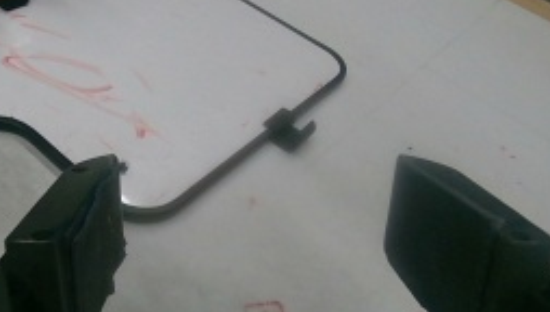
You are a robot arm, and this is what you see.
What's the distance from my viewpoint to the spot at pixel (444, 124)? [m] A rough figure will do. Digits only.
0.26

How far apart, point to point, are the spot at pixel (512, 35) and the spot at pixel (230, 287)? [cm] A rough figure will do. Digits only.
29

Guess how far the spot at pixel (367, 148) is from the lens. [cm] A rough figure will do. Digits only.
23

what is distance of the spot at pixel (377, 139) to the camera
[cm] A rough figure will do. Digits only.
23

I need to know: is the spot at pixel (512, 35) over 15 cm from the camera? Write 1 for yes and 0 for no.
1

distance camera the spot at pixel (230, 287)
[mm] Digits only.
159

